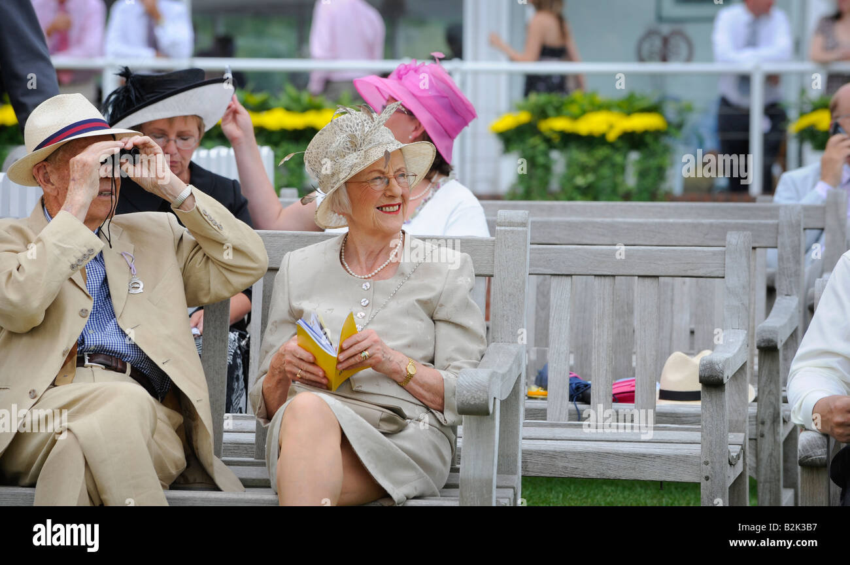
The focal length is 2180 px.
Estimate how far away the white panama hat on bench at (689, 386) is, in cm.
833.6
